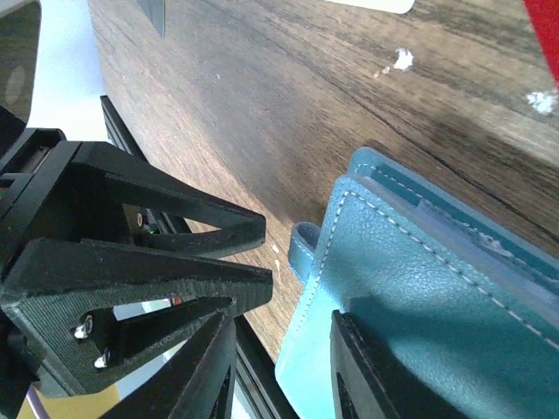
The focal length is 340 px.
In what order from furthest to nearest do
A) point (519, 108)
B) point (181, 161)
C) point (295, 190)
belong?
point (181, 161)
point (295, 190)
point (519, 108)

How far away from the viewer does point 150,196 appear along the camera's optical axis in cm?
13.5

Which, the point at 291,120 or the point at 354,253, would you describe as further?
the point at 291,120

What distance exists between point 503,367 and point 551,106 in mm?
49

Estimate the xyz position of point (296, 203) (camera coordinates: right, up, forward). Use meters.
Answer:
(0.008, 0.002, 0.145)

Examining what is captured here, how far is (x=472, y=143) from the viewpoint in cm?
7.7

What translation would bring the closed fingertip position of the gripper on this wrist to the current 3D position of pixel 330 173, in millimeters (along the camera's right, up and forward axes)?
(17, 47, 26)

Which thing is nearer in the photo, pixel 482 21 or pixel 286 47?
pixel 482 21

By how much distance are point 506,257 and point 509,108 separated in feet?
0.100

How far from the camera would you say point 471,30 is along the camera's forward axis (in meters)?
0.071

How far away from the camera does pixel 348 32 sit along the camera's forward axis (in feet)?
0.320

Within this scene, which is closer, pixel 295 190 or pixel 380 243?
pixel 380 243

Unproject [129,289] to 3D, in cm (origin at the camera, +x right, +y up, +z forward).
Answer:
(-4.3, -2.3, 9.8)

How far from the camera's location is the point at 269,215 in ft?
0.554

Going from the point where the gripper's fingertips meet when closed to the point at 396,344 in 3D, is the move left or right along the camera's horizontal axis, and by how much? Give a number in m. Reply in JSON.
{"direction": "right", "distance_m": 0.026}

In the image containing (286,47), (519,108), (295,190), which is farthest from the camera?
(295,190)

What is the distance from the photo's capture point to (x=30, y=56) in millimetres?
99

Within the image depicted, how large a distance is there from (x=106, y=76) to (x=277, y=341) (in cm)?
40.1

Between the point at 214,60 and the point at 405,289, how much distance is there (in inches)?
5.82

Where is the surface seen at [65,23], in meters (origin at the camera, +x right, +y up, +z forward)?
(-0.285, 0.251, 0.453)

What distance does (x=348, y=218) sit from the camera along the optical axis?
0.266 feet

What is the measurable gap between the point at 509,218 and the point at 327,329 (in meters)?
0.057

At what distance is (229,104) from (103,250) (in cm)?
10.0

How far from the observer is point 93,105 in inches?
21.27

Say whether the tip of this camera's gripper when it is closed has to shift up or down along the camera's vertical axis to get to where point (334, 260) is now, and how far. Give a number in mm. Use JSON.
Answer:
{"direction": "up", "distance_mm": 21}

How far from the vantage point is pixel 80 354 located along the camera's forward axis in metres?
0.107

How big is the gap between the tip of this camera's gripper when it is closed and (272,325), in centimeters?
11.5
